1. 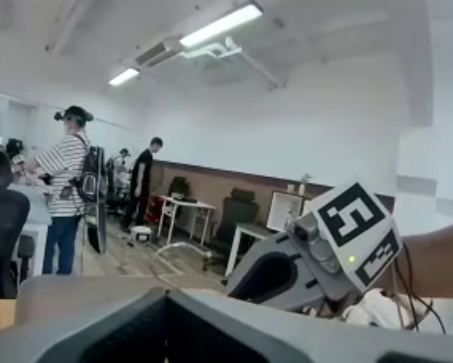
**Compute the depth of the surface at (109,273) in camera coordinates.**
7.1 ft

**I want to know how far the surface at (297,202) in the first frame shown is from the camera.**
9.0 ft

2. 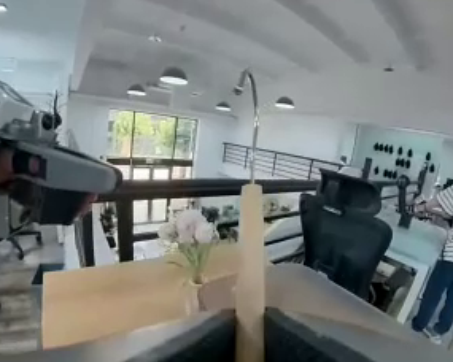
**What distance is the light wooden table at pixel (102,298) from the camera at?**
2.0 ft

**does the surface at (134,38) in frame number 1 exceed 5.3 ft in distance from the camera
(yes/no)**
Yes

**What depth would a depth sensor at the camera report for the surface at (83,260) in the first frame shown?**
7.3 ft

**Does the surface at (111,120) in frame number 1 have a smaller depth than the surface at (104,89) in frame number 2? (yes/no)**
Yes

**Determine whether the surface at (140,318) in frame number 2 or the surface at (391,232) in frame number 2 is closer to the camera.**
The surface at (140,318) in frame number 2

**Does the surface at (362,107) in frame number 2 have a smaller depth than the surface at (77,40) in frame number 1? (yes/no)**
No

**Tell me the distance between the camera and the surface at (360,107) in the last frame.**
17.6 ft

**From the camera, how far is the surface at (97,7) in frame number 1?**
9.2 ft

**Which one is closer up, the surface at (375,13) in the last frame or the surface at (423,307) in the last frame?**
The surface at (423,307) in the last frame

